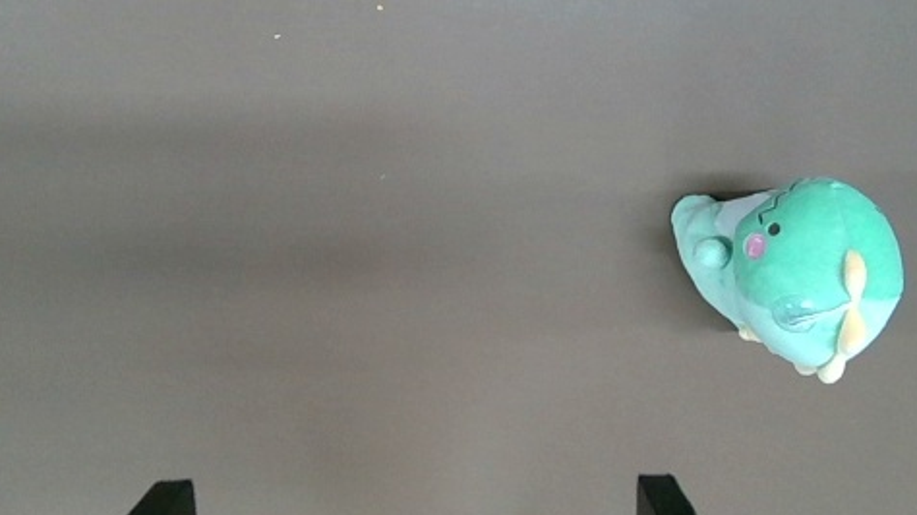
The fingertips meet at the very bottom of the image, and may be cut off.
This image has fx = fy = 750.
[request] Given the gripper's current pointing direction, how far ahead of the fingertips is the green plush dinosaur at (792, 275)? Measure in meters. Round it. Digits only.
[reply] 0.30
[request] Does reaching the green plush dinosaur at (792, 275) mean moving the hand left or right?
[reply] right
